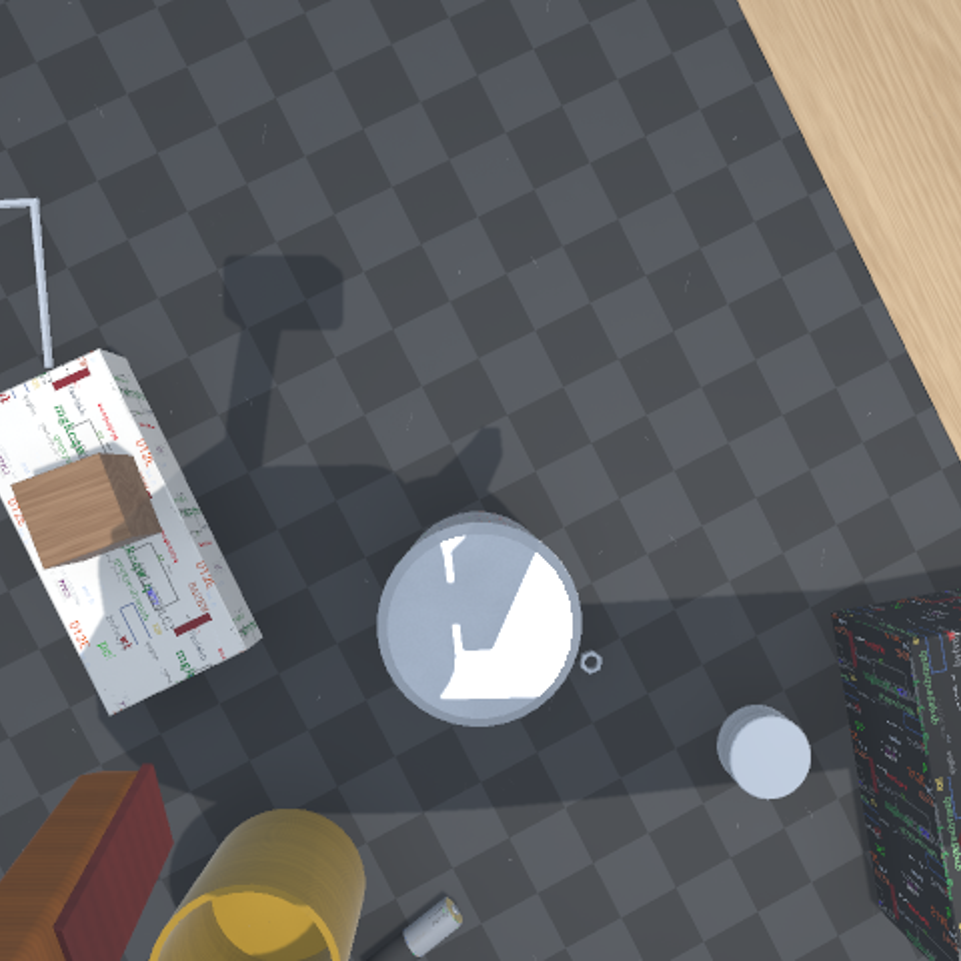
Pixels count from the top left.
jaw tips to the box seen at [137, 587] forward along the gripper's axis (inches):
9.5
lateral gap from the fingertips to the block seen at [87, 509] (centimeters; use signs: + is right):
-17.9
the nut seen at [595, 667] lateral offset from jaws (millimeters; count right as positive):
27
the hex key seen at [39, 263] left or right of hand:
left
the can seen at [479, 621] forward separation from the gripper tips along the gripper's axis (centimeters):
17.9
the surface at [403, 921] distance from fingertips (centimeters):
36.6
